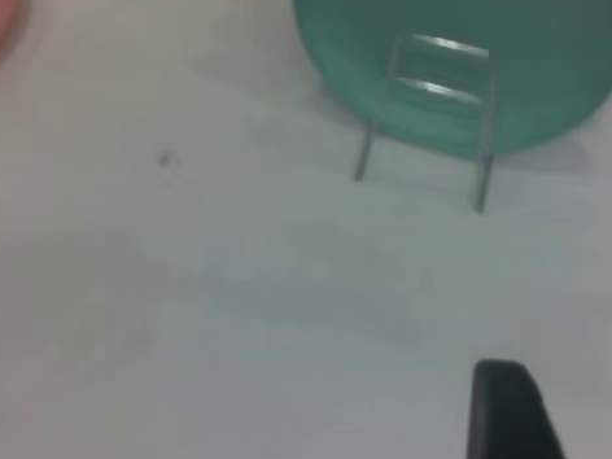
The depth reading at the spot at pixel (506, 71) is 51.2 centimeters.
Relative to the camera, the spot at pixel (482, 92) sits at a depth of 53.1 centimeters.
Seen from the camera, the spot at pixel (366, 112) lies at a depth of 54.5 centimeters.
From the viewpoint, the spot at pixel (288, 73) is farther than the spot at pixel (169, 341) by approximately 10.9 centimeters.
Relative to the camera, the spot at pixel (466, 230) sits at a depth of 51.9 centimeters.
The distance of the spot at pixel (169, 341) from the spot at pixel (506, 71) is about 27.5 centimeters.
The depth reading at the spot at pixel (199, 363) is 47.4 centimeters.
